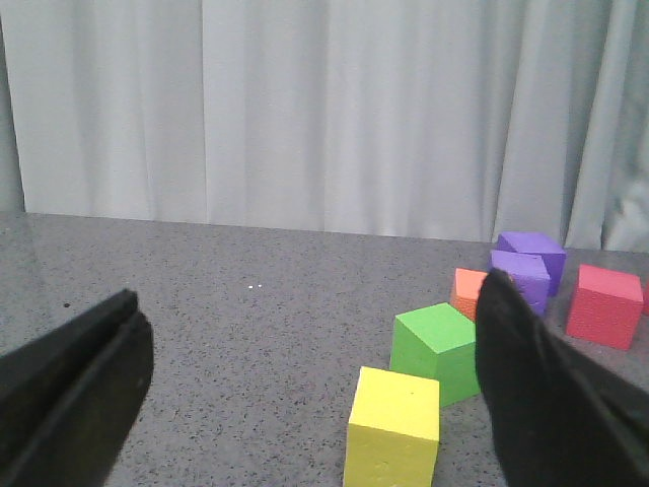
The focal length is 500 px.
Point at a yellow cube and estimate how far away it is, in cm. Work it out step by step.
Location: (392, 431)
Endpoints: (348, 426), (438, 434)
Size in the image = sqrt((438 - 348)^2 + (434 - 426)^2) = 90 px
Real size: about 5.9 cm
Distance = focal length * real size / size in the image = 500 * 5.9 / 90 = 32.8 cm
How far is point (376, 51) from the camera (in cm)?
69.0
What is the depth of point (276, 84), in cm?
71.1
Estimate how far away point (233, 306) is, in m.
0.569
